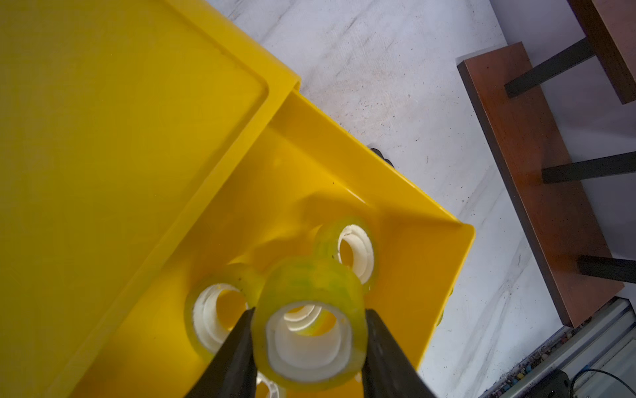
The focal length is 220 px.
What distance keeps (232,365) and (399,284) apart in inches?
4.56

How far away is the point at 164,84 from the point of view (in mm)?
90

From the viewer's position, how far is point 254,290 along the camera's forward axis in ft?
0.401

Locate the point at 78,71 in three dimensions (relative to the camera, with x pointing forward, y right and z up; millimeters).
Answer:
(85, -89, 44)

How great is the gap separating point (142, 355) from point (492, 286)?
18.61 inches

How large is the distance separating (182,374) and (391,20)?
0.511 m

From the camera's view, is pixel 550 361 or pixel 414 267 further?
pixel 550 361

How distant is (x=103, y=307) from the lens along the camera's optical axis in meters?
0.079

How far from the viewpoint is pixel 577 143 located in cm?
41.6

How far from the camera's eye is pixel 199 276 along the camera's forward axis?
5.72 inches

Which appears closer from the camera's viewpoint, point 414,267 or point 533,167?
point 414,267

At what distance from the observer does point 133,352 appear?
13.1 centimetres

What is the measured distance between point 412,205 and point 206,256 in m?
0.137

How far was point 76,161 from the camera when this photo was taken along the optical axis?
8.2 cm

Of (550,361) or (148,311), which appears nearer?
(148,311)

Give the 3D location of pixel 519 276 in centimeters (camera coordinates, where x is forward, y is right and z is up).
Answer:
(38.8, 35.9, -13.0)

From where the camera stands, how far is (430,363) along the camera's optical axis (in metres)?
0.336
